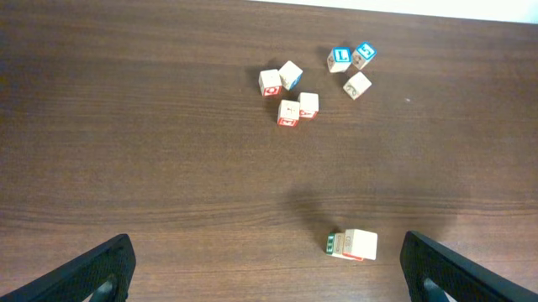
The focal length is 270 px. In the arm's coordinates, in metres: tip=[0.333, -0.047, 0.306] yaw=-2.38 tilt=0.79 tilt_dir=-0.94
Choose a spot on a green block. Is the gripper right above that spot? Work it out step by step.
Green block: pixel (331, 243)
Spot straight below the gripper: (239, 243)
Error right in the picture ≈ 0.134 m
Error up in the picture ≈ 0.002 m
Picture right, in the arm's axes = (cos(yaw), sin(yaw)) = (cos(-2.38), sin(-2.38)) = (-0.724, -0.690)
Picture up, in the arm's axes = (-sin(yaw), cos(yaw)) = (0.690, -0.724)
Move = error right * picture right + error up * picture up = 0.134 * (-0.724, -0.690) + 0.002 * (0.690, -0.724) = (-0.096, -0.094) m
Goal = tip + move = (0.333, -0.047) + (-0.096, -0.094) = (0.237, -0.141) m
Length of the move = sqrt((-0.096)^2 + (-0.094)^2) = 0.134 m
Lined up (within 0.02 m)? 0.134 >= 0.02, so no
